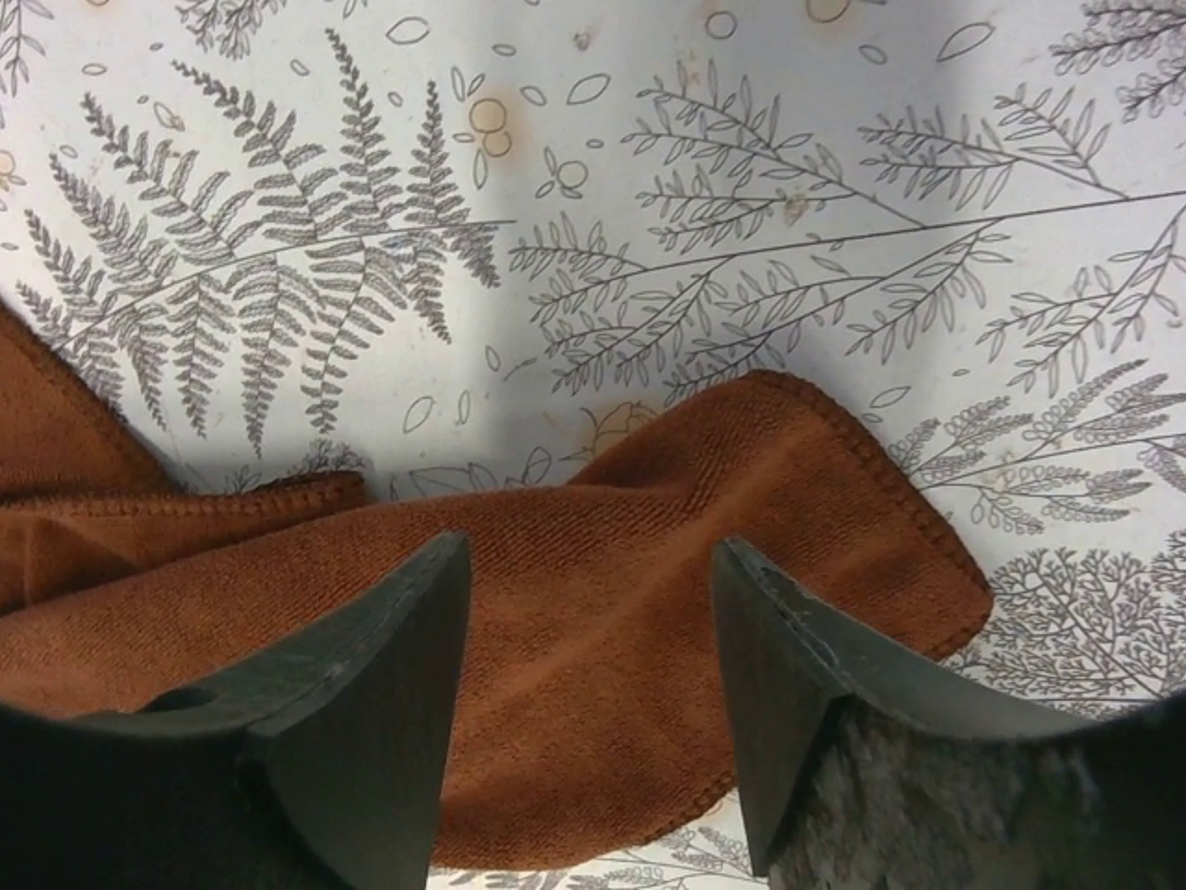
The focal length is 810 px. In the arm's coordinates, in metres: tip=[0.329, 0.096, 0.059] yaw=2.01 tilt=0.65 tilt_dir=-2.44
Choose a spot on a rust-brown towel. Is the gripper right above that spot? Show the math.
Rust-brown towel: pixel (58, 584)
Spot straight below the gripper: (622, 488)
Offset right in the image ≈ -0.167 m
Offset up in the image ≈ -0.041 m
Image right, in the arm's axes = (cos(yaw), sin(yaw)) = (cos(2.01), sin(2.01)) = (-0.425, 0.905)
Image up, in the arm's axes = (-sin(yaw), cos(yaw)) = (-0.905, -0.425)
Move = offset right * image right + offset up * image up = -0.167 * (-0.425, 0.905) + (-0.041) * (-0.905, -0.425) = (0.108, -0.134) m
New position = tip + move = (0.329, 0.096) + (0.108, -0.134) = (0.437, -0.038) m
Distance to move = sqrt(0.108^2 + (-0.134)^2) = 0.172 m
Lined up (within 0.02 m)? 0.172 >= 0.02, so no
